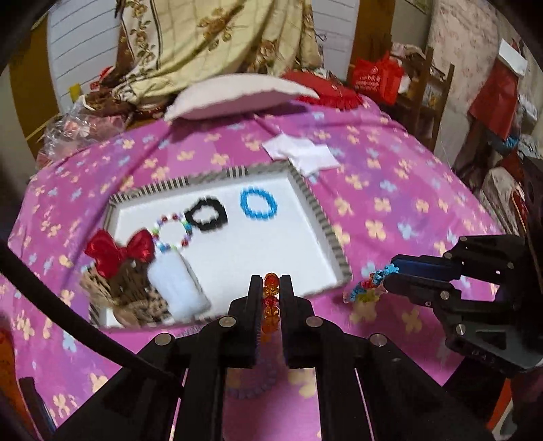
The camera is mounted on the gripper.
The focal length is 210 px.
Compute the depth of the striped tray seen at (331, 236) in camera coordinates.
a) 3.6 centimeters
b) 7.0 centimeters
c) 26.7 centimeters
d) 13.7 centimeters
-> c
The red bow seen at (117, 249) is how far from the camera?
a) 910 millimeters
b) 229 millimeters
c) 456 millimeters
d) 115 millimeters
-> b
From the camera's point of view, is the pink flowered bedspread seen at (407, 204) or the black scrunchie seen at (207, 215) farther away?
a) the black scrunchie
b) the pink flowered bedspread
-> b
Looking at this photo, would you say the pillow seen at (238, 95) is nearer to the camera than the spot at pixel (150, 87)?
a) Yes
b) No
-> a
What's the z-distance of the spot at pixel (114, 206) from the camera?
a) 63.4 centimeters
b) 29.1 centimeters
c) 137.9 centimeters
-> b
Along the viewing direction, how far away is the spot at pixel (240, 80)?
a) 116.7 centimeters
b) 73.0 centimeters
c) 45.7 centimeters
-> c
